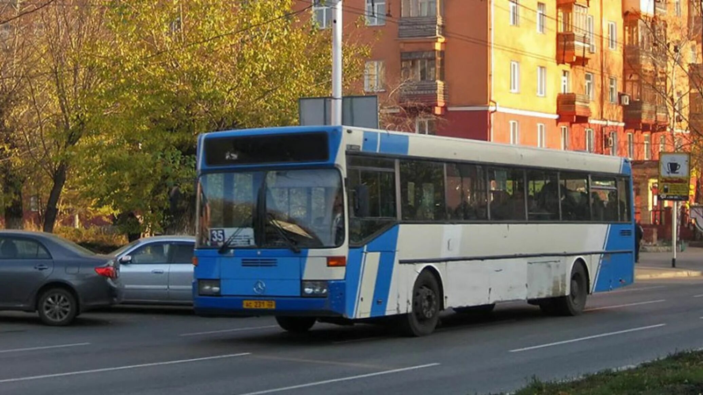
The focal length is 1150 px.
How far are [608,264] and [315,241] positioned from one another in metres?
9.45

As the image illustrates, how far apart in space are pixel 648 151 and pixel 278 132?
5741 cm

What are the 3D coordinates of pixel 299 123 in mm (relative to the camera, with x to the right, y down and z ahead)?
(-1298, -1823, 28516)

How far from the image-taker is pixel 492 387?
12.2m

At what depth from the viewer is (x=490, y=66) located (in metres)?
52.6

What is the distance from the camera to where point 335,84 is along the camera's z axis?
24422 mm

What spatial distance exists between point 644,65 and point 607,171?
4494cm

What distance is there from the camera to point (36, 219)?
4972cm

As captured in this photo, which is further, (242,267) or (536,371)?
(242,267)

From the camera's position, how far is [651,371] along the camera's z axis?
472 inches

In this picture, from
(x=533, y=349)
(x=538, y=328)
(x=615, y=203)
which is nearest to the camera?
(x=533, y=349)

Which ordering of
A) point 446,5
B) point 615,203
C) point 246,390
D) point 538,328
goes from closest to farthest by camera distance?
point 246,390, point 538,328, point 615,203, point 446,5

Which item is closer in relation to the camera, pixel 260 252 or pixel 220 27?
pixel 260 252

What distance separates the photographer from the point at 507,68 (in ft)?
177

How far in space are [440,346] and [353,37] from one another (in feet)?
106

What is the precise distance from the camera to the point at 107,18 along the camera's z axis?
107 feet

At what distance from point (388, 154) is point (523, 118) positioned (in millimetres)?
39825

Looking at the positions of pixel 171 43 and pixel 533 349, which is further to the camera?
pixel 171 43

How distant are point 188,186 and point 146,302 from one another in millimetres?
8017

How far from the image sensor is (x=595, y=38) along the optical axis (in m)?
62.8

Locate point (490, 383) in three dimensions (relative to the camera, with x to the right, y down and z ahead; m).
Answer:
(1.51, 2.02, 12.48)

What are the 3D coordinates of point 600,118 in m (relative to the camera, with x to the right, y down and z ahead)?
(13.82, -4.41, 63.94)

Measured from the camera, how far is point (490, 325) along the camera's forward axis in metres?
20.1
